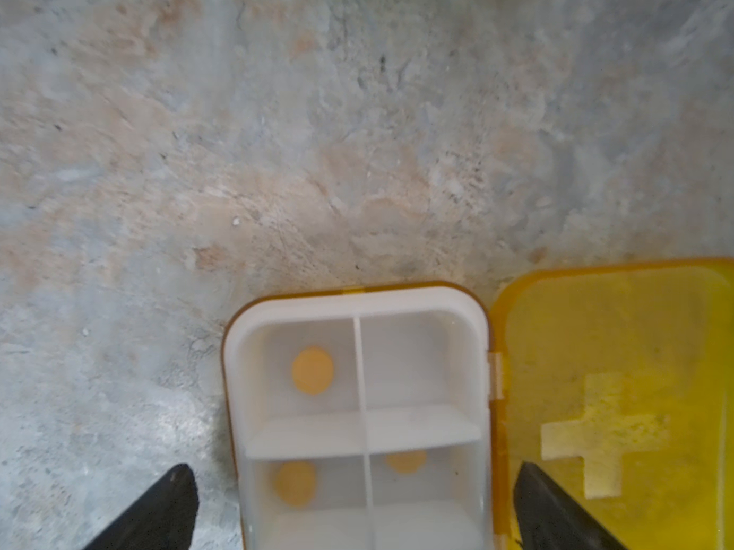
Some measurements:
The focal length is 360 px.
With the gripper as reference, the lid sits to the right.
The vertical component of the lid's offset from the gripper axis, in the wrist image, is 0.022 m up.
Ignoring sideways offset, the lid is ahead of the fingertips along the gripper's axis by 0.024 m.
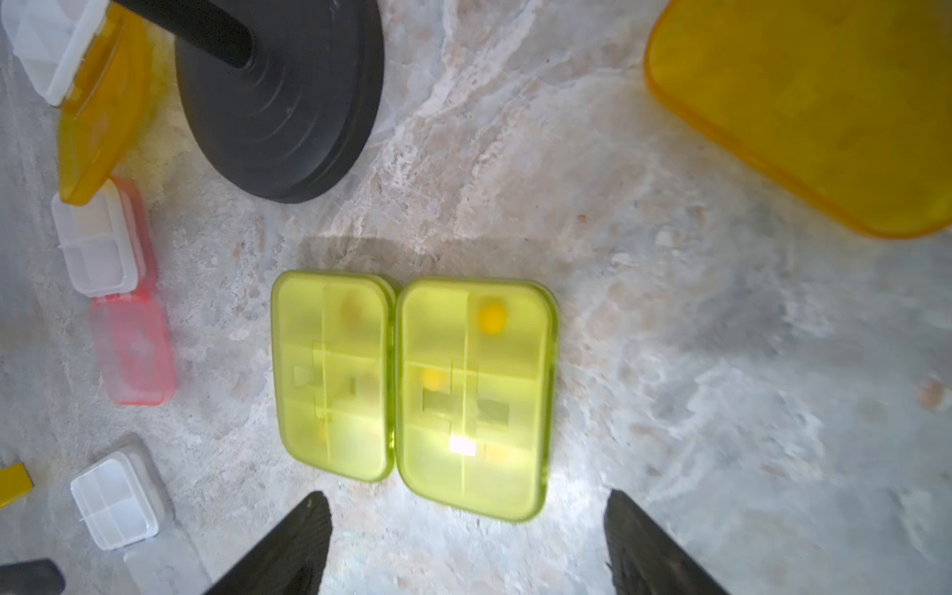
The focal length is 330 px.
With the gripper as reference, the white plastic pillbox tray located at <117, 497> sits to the left.
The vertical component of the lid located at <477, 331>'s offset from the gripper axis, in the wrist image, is 0.021 m up.
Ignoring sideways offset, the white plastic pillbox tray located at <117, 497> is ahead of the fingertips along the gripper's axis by 0.109 m.
